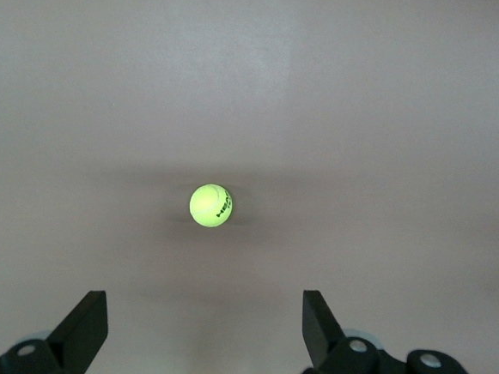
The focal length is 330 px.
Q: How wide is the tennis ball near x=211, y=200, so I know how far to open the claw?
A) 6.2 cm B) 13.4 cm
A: A) 6.2 cm
